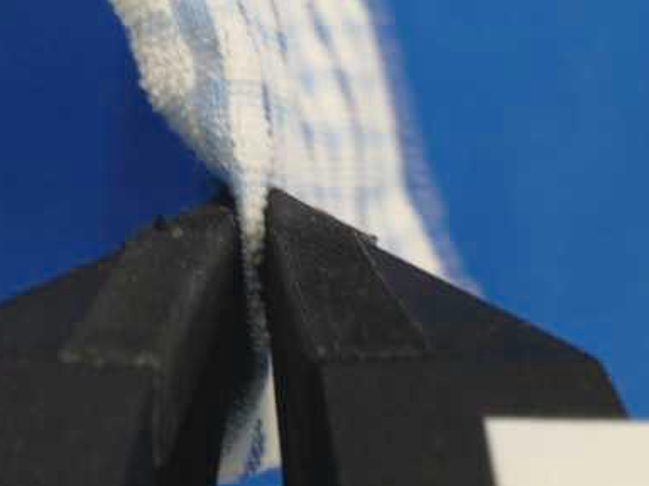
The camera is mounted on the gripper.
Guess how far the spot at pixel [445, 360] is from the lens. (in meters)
0.095 meters
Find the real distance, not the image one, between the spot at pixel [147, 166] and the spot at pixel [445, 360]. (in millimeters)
167 millimeters
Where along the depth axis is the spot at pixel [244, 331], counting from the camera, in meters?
0.139 meters
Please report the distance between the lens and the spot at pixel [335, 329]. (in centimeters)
10.3 centimeters
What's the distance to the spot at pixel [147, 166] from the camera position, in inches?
9.9 inches
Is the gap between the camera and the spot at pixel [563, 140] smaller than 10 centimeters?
No
